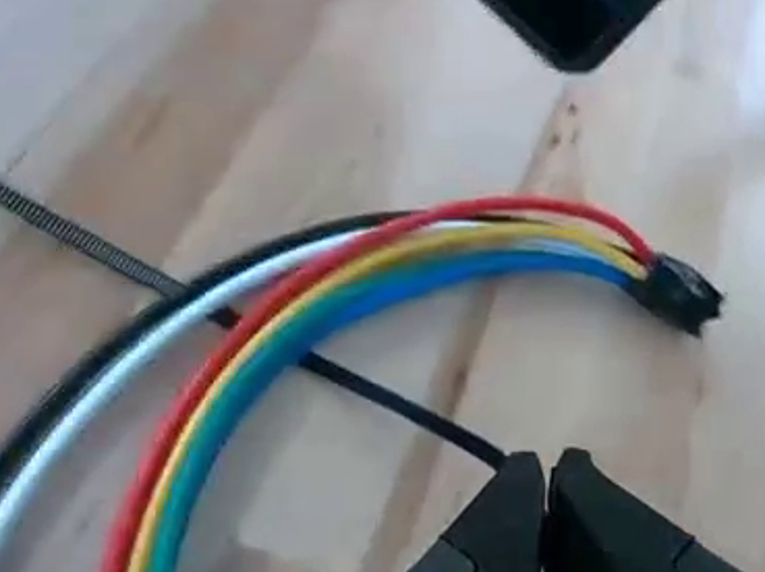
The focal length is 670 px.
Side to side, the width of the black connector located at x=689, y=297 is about 0.9 inches.
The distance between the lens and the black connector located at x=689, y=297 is 9.6 inches.
